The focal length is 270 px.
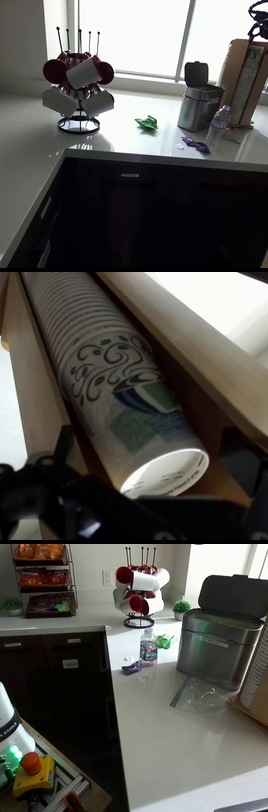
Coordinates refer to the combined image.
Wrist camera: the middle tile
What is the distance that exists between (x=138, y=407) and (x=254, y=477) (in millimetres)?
79

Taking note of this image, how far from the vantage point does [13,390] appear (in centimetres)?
58.7

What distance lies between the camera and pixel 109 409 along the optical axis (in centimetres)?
18.9

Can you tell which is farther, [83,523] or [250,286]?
[250,286]

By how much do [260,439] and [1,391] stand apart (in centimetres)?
55.6

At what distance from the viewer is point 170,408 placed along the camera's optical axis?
19.0cm

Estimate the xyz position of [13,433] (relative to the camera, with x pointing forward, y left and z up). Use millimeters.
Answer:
(676, 312, -72)

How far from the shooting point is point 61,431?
0.142 metres

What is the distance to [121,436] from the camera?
0.181 meters

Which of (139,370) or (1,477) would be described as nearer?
(1,477)

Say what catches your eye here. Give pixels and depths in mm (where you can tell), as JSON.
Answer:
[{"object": "tall light-wood cup holder", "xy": [36, 395]}, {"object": "nested cups", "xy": [78, 309], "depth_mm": 235}, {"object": "white printed paper cup", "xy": [134, 413], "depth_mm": 183}]

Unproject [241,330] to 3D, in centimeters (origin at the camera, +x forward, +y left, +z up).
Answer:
(80.1, -29.1, 20.8)

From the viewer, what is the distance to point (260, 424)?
158mm

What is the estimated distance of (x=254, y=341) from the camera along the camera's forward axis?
2.821ft

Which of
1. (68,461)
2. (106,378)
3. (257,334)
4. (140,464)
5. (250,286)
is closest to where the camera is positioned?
(68,461)

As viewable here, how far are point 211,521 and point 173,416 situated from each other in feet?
0.335

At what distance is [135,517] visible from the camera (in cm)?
7.6

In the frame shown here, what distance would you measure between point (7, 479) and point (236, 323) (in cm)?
78.5
